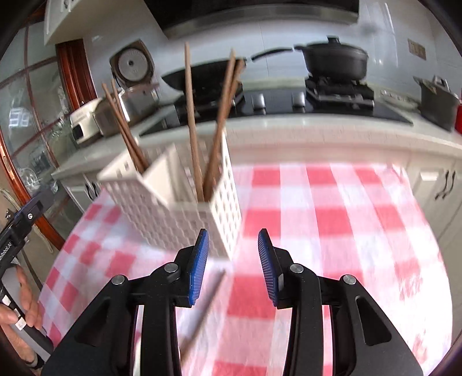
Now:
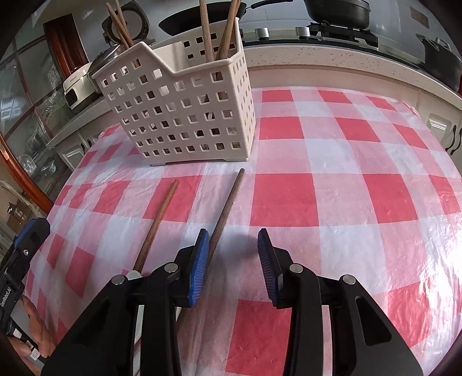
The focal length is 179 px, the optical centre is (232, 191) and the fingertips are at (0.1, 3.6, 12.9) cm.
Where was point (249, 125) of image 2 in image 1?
[233, 233]
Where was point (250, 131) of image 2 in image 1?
[234, 237]
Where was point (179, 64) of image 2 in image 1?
[174, 181]
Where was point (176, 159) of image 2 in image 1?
[174, 249]
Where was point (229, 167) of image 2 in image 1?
[215, 264]
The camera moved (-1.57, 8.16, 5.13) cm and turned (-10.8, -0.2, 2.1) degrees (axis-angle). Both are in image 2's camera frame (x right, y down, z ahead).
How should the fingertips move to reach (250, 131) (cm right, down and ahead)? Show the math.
In image 1: (234, 237)
Lens distortion: small
With the camera's turn undone = (234, 237) rotated by (10.8, 0.2, -2.1) degrees = (236, 202)
Shift in y = 202 − 131 = 71 px
Pixels from centre = 202 − 191 = 11 px
Depth = (focal length × move down − pixels from centre × move ahead) ÷ shift = (179 × 8.16 − 11 × 5.13) ÷ 71 = (1460.64 − 56.43) ÷ 71 = 1404.21 ÷ 71 = 19.8 cm
Right of the camera ≈ 2.1 cm
Down from the camera ≈ -6.9 cm
From the fingertips = (right, down, depth) − fingertips = (2.1, -6.9, 19.8) − (0.1, 3.6, 12.9) = (2.0, -10.5, 6.9) cm
Would closing now pinch that exact spot? no
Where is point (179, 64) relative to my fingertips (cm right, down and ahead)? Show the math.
In image 1: (174, 181)
Lens distortion: too large to triangulate
Depth ≈ 15.6 cm
Right of the camera ≈ -5.9 cm
Down from the camera ≈ -14.2 cm
From the fingertips = (right, down, depth) − fingertips = (-5.9, -14.2, 15.6) − (0.1, 3.6, 12.9) = (-6.0, -17.8, 2.7) cm
Would closing now pinch that exact spot? no
